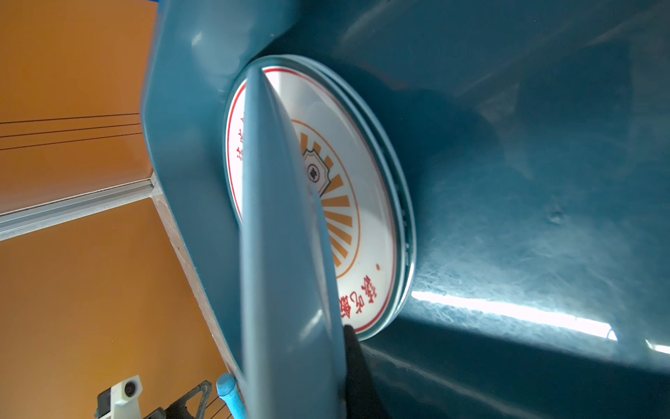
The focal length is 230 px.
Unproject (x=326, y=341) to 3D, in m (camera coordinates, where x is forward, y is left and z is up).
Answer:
(0.073, 0.000, -0.040)

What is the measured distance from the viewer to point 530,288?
0.328ft

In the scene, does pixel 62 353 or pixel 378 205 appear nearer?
pixel 378 205

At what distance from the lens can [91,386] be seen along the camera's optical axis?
55.0cm

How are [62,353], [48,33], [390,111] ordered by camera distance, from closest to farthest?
[390,111], [48,33], [62,353]

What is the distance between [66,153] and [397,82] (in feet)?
1.71

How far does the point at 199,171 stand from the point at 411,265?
0.20m

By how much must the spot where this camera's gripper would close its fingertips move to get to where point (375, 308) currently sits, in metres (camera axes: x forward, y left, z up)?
(0.039, -0.028, -0.005)

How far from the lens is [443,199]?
113 mm

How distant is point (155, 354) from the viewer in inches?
24.72

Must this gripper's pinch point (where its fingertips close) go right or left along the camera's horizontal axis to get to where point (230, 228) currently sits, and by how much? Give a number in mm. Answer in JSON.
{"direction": "left", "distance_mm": 95}

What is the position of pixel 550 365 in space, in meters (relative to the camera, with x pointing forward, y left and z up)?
(0.104, -0.099, -0.068)

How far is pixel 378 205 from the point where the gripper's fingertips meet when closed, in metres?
0.06

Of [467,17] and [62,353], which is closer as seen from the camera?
[467,17]

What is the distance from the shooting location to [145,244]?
2.140 feet

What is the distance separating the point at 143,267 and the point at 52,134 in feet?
1.41

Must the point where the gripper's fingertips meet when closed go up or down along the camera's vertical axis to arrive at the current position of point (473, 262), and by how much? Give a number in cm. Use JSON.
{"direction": "up", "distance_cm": 2.3}

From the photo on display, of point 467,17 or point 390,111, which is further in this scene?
point 390,111

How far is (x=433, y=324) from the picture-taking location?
14.0cm

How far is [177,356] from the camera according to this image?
65.5cm

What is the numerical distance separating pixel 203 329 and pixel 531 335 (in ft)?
2.66

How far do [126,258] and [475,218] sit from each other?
80.2 centimetres

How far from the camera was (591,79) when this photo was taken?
7.1 cm

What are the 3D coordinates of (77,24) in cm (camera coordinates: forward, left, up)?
(19.6, 20.8, 13.9)

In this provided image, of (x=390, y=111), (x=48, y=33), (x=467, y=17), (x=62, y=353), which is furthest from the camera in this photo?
(x=62, y=353)

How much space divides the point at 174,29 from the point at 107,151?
45.7cm

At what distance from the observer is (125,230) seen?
0.63 metres
